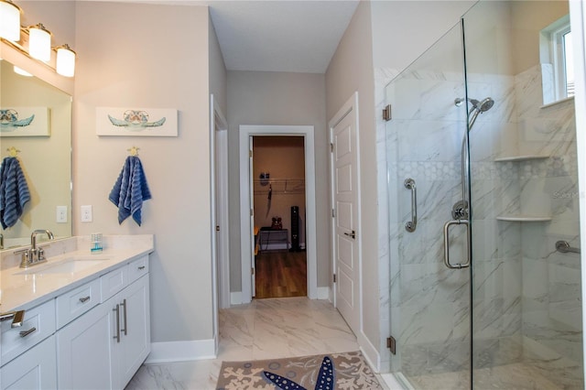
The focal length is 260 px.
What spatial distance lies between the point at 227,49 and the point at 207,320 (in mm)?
2589

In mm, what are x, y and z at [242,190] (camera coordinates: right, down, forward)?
(-604, -49, 3100)

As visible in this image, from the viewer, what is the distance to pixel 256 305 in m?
3.02

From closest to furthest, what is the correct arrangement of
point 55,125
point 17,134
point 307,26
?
point 17,134
point 55,125
point 307,26

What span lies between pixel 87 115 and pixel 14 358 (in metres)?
1.67

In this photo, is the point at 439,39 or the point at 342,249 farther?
the point at 342,249

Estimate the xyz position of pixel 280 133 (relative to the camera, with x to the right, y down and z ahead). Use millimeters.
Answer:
(-150, -748, 3156)

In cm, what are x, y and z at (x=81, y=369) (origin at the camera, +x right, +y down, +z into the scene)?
(-98, 81, 122)

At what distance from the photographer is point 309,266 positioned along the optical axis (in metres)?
3.21

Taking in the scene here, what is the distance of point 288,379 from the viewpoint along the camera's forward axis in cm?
178

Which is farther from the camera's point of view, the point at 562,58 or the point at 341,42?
the point at 341,42

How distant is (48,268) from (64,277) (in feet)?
1.43

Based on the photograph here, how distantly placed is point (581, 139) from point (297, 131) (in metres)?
2.87

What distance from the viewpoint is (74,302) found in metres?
1.19

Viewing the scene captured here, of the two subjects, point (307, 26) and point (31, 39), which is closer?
point (31, 39)

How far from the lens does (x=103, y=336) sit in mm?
1383

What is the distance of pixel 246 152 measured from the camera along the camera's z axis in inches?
122

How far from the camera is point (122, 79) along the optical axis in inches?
78.6

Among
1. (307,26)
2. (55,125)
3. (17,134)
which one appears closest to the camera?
(17,134)

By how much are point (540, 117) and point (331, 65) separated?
193 centimetres

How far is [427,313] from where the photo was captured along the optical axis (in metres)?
1.82

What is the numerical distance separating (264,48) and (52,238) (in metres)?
2.42

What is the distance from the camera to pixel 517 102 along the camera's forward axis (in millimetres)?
1838
